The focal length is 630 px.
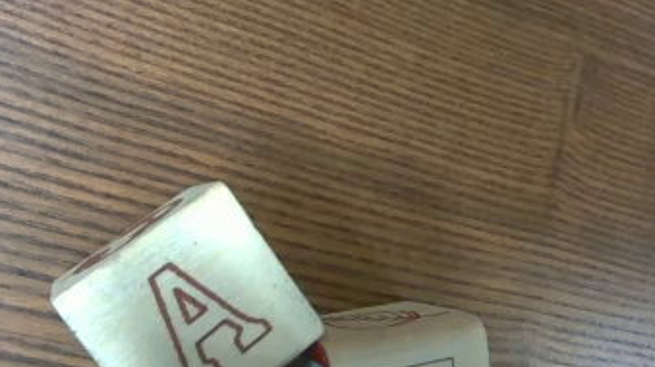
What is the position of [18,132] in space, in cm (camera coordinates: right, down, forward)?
(-5.6, -0.9, 11.1)

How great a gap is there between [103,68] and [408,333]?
7.4 cm

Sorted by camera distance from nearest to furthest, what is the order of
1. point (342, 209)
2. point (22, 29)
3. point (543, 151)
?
point (22, 29), point (342, 209), point (543, 151)

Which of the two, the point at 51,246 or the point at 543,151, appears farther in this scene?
the point at 543,151

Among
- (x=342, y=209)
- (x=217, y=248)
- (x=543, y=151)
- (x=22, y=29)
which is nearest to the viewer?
(x=217, y=248)

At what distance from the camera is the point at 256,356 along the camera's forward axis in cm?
9.4

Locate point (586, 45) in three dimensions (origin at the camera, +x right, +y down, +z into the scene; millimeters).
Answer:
(66, -35, 164)

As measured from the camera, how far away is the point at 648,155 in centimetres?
16.9

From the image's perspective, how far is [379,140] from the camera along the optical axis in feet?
0.456

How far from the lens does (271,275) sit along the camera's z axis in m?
0.095

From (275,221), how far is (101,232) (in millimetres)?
34

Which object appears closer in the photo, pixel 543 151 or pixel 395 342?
pixel 395 342

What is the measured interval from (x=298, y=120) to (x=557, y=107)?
0.227 feet

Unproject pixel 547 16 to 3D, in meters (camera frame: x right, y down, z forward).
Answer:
(0.055, -0.042, 0.160)

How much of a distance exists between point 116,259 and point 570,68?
12.4 cm

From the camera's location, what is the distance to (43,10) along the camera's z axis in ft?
0.375

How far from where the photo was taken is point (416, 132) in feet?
0.469

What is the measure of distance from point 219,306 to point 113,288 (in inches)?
0.61

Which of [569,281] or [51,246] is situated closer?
[51,246]

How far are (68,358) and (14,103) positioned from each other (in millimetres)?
47

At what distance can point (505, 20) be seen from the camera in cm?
15.4

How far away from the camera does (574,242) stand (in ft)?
0.518

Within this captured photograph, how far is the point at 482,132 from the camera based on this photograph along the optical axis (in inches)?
5.89
